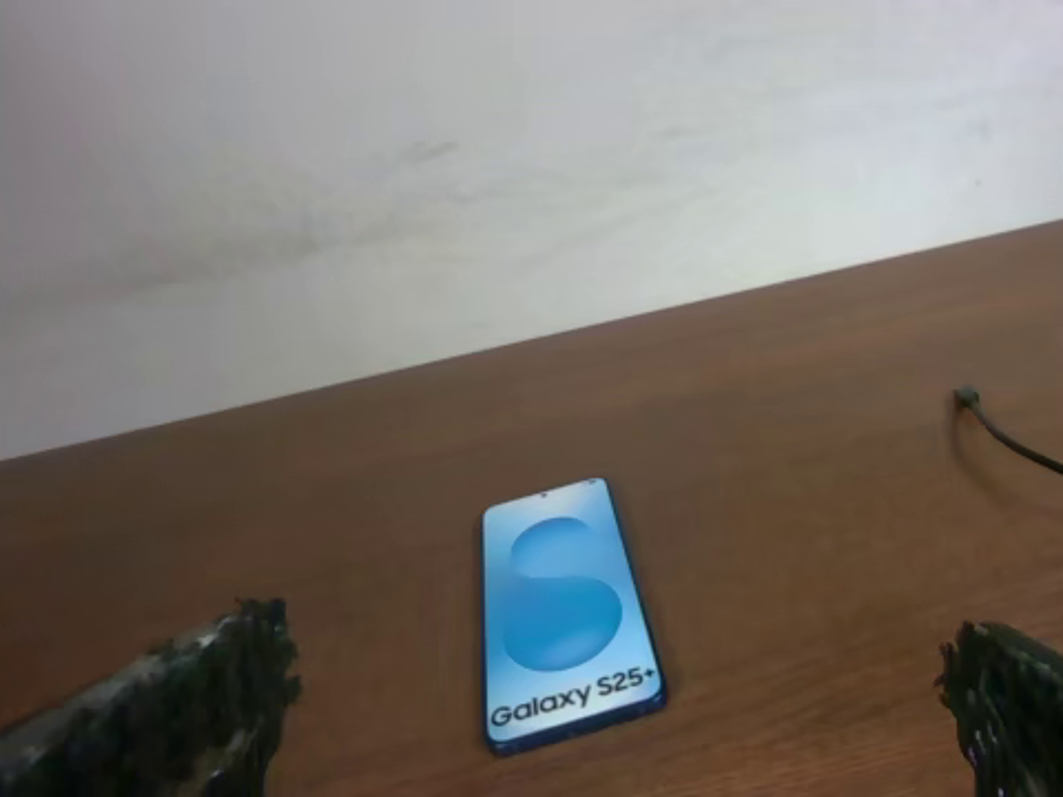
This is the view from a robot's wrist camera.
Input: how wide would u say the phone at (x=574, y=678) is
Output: roughly 7.1 cm
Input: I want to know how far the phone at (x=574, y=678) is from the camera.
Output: roughly 30.0 cm
